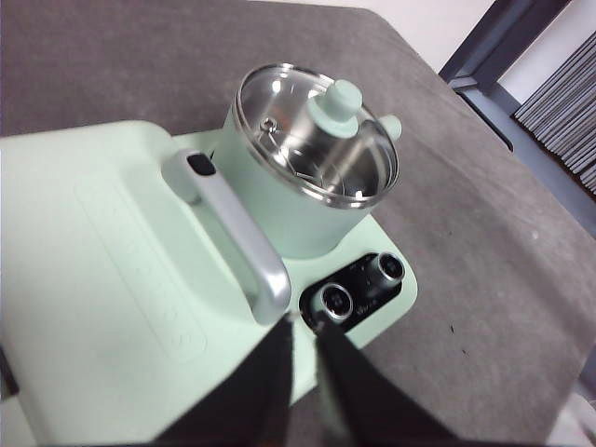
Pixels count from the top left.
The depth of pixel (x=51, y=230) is 270 millimetres.
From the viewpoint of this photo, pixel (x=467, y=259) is 601 millimetres away.
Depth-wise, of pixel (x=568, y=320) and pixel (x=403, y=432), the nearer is pixel (x=403, y=432).
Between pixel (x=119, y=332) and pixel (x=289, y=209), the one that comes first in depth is pixel (x=119, y=332).
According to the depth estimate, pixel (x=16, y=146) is 293 millimetres from the camera.
